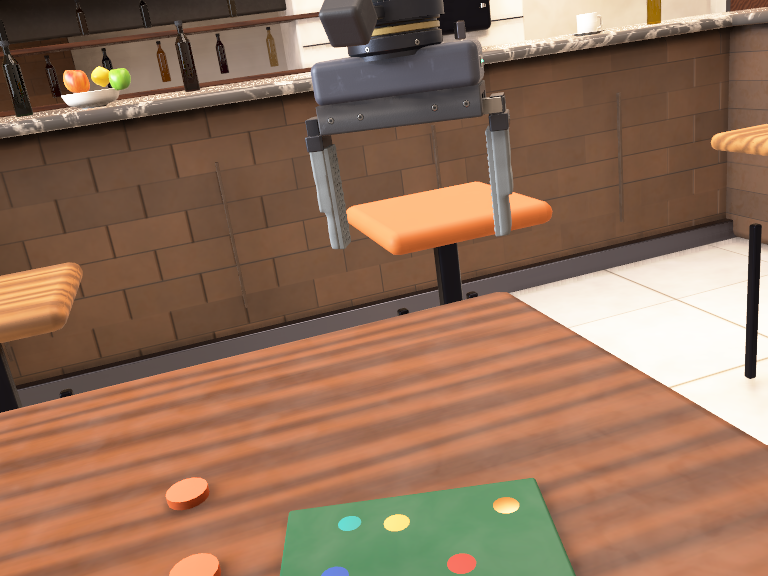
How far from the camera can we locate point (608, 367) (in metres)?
0.735

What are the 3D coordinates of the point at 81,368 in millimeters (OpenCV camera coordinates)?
(-1209, 322, 2812)

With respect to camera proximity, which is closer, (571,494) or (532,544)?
(532,544)

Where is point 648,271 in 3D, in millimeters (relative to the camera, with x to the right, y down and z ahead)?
(1240, -77, 3297)

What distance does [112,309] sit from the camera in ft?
9.143

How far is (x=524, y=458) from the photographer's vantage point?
0.599 metres

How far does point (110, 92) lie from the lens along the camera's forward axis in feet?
8.829

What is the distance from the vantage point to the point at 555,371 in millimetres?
742

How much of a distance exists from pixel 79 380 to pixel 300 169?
47.67 inches

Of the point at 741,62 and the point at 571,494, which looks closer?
the point at 571,494

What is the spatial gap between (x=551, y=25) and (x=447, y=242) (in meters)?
6.636

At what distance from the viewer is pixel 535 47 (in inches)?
114.91

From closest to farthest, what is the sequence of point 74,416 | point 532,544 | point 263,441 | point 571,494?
point 532,544 → point 571,494 → point 263,441 → point 74,416

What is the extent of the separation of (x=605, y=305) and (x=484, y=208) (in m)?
1.640

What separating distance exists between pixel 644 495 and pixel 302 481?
0.280 m

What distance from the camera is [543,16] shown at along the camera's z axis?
7.274m

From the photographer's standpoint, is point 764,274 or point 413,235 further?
point 764,274

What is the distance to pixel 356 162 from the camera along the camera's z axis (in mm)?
2928

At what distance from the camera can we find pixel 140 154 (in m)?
2.665

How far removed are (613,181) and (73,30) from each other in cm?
419.3

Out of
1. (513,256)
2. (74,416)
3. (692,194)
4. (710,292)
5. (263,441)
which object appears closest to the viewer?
(263,441)

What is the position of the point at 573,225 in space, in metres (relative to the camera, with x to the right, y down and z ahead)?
(0.897, -0.296, 3.330)

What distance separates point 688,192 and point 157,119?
2508 millimetres
